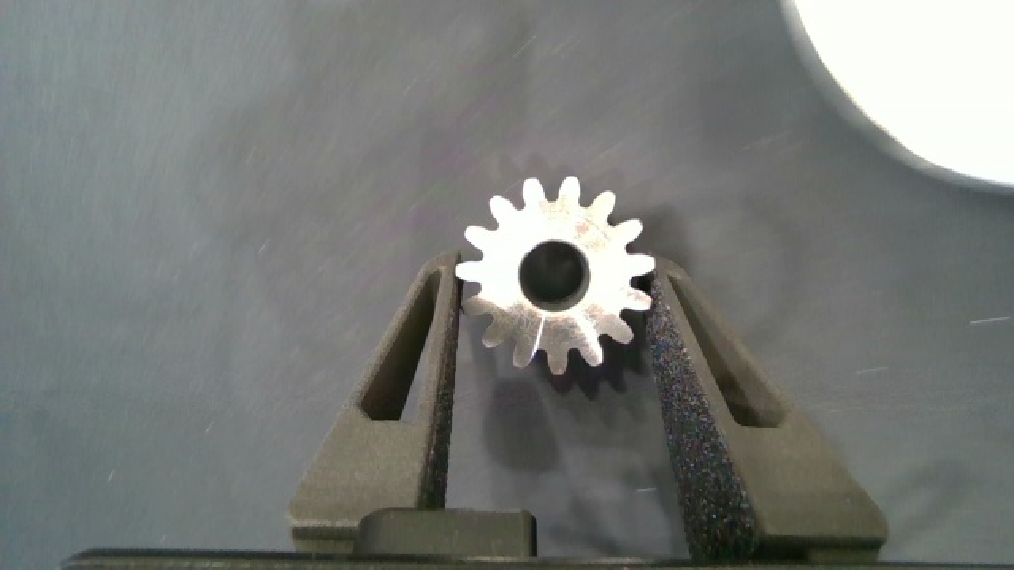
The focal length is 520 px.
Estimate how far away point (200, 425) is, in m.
0.15
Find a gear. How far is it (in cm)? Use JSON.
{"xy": [572, 246], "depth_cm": 11.5}
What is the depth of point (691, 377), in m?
0.09
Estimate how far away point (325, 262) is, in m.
0.15
